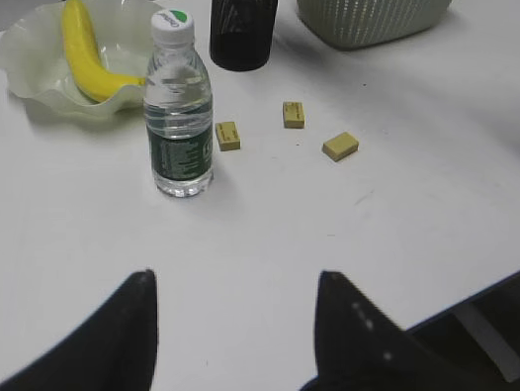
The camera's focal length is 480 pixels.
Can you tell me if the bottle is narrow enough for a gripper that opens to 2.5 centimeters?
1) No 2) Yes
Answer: 1
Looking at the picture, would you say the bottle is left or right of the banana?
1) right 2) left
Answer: 1
